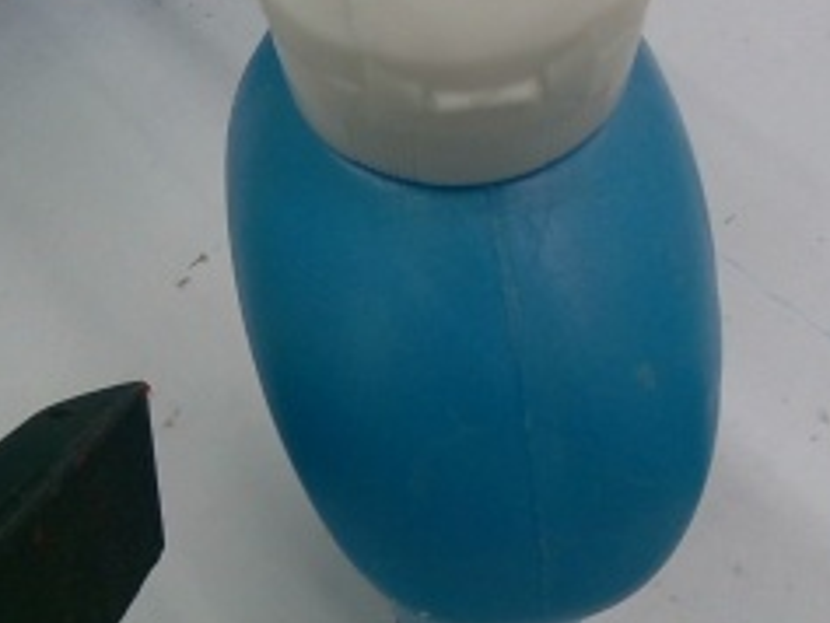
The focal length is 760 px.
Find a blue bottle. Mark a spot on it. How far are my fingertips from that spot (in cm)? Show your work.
Where the fingertips would meet: at (486, 414), depth ≈ 11.2 cm
Blue bottle: at (481, 386), depth ≈ 6.8 cm
Ahead = object depth − fingertip depth = 6.8 − 11.2 = -4.4 cm
Right of the fingertips ≈ -0.4 cm
Down from the fingertips ≈ -0.5 cm
Distance = √(ahead² + right² + down²) = √((-4.4)² + (-0.4)² + (-0.5)²) = 4.4 cm
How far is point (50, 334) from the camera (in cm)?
26.1
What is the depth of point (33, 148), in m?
0.296
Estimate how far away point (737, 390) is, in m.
0.241
